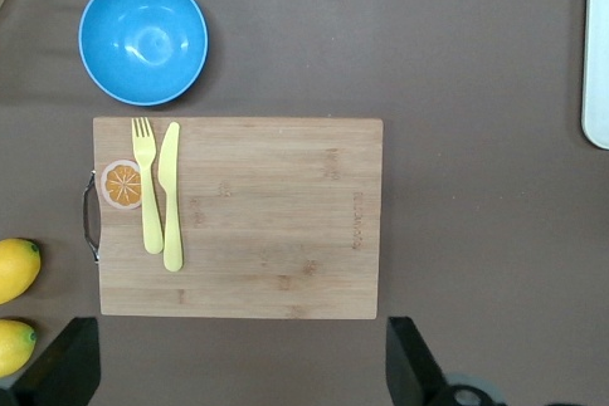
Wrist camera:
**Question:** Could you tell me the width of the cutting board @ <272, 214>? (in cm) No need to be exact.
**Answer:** My estimate is 32 cm.

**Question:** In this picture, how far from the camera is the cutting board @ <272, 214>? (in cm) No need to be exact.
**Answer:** It's roughly 56 cm from the lens.

